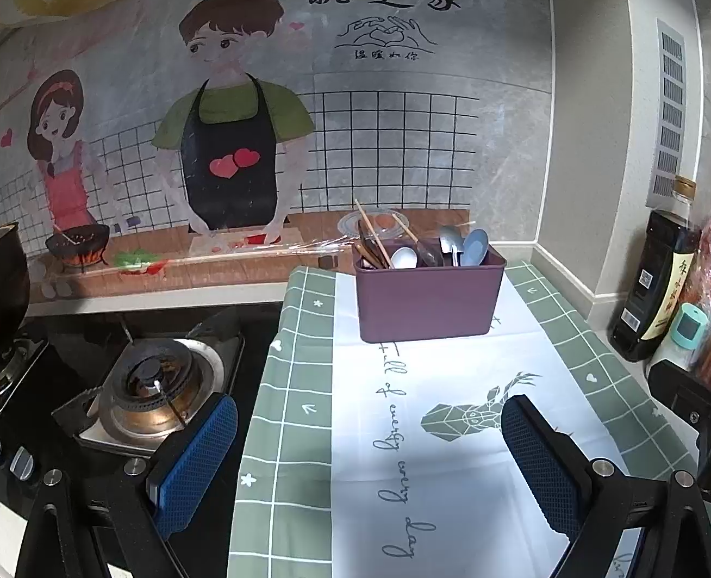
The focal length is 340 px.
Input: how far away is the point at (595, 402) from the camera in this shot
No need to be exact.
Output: About 31 centimeters.
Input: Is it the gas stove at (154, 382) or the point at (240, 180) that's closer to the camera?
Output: Pretty sure it's the gas stove at (154, 382).
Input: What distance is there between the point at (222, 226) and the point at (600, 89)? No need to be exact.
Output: It comes to 64 centimeters.
